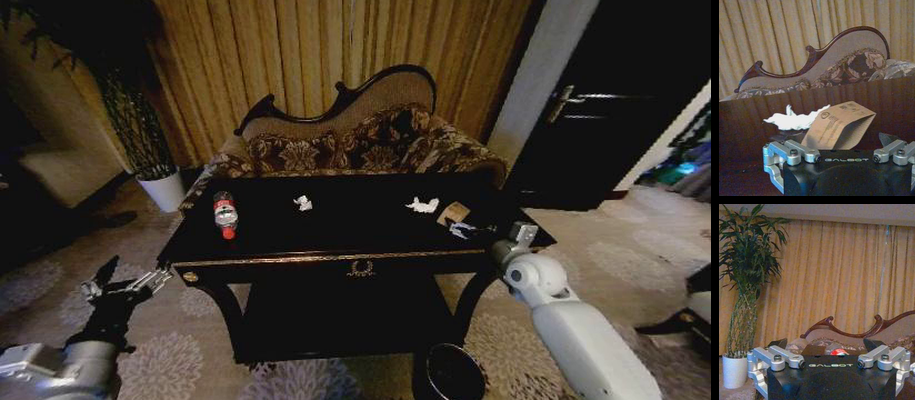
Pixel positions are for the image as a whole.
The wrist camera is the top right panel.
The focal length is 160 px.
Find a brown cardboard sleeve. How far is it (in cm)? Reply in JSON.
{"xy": [842, 125], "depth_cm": 20.7}
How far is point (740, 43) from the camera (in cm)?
209.6
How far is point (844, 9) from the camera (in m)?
1.995
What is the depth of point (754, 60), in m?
2.175
